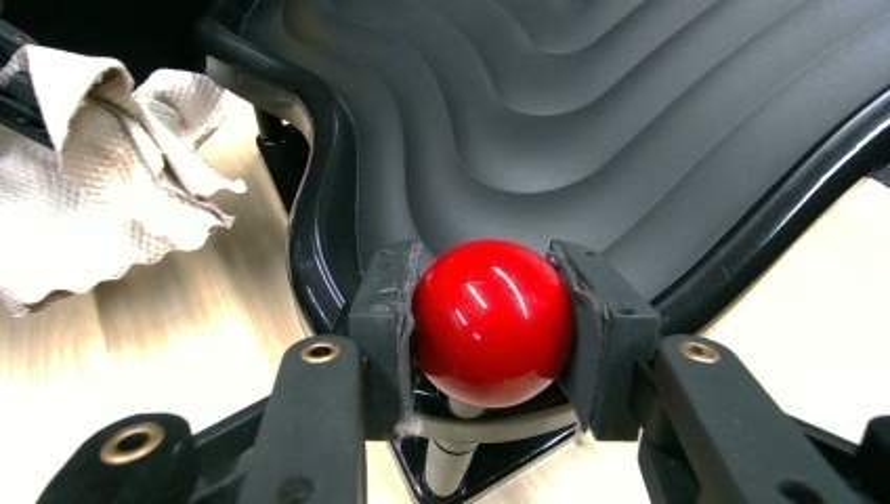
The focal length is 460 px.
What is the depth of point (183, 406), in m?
0.210
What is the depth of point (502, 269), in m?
0.085
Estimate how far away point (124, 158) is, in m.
0.180
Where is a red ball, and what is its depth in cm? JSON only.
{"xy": [494, 320], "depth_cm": 8.1}
